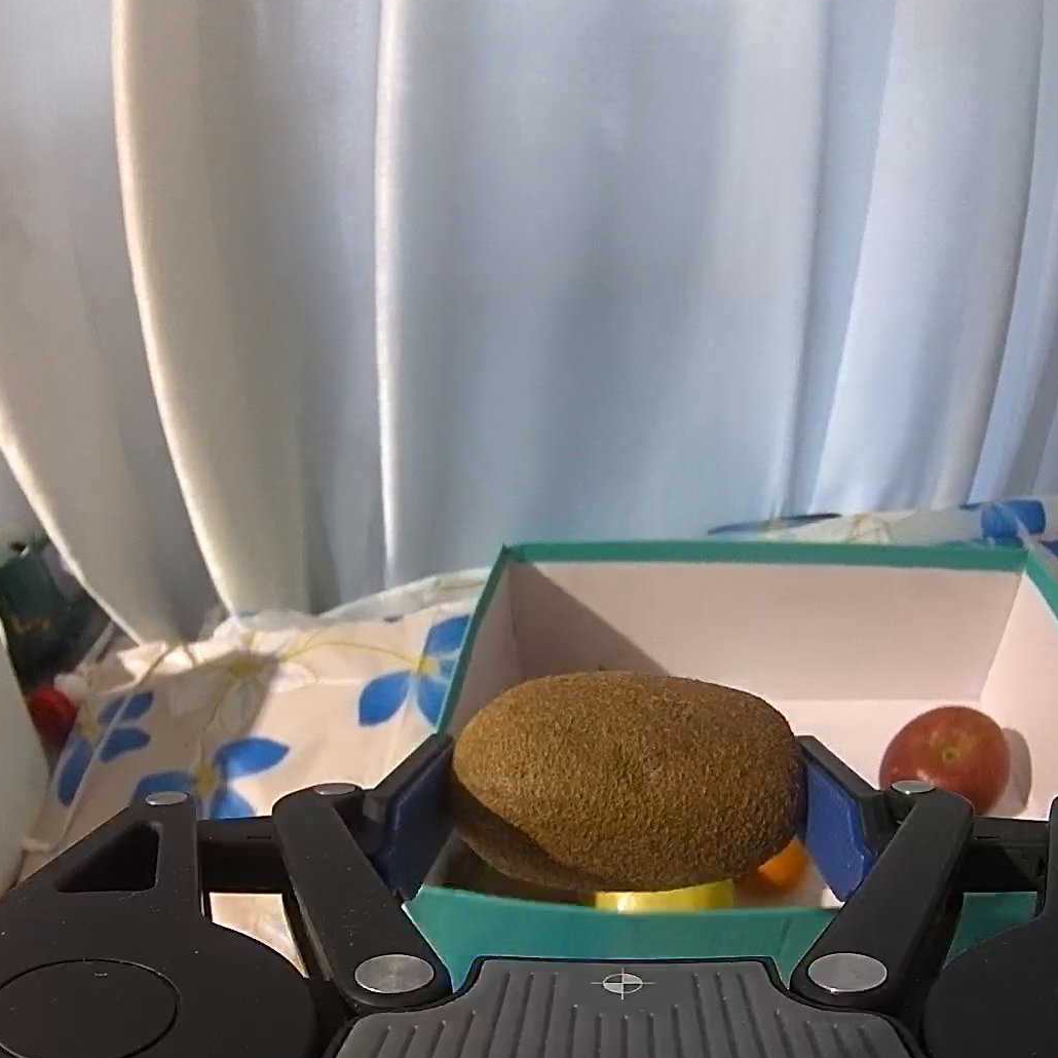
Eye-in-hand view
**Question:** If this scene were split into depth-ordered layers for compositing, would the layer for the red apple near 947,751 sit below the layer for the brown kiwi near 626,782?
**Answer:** yes

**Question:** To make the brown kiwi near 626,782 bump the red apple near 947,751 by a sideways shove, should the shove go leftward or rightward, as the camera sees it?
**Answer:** rightward

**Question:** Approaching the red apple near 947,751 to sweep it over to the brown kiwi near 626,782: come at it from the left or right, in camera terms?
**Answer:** right

